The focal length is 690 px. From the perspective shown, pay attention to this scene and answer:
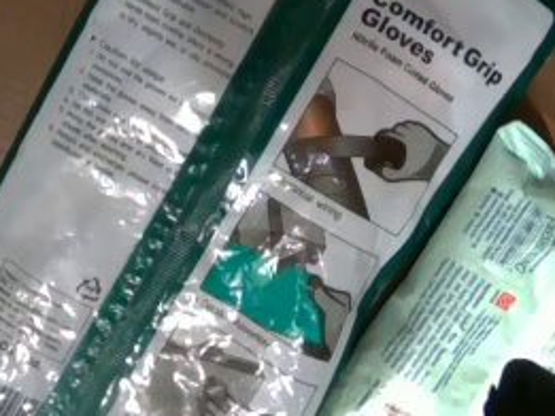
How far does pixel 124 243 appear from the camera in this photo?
0.22m

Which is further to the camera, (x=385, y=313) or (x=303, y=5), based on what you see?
(x=385, y=313)

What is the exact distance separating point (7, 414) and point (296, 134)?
0.14 meters

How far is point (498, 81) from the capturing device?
8.85 inches

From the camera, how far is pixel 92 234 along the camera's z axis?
0.733 ft

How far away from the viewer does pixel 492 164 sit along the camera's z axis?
0.734 feet

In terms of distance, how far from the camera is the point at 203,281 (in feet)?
0.74

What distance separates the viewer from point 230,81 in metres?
0.21

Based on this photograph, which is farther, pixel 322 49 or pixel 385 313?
pixel 385 313

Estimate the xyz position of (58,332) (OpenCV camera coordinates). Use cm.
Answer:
(-7.4, 4.2, 22.8)

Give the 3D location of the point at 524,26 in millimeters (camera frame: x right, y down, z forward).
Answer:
(77, -58, 222)

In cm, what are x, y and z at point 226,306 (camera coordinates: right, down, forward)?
(-1.7, 3.2, 22.7)

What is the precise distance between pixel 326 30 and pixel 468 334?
10.5 cm

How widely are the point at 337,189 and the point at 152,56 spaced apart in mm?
72

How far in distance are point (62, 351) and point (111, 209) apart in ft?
0.17

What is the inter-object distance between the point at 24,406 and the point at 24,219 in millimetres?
64

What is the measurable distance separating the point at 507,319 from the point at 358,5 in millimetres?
108

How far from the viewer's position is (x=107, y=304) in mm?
227

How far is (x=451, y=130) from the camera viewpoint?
0.23 meters

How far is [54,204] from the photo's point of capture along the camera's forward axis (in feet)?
0.73
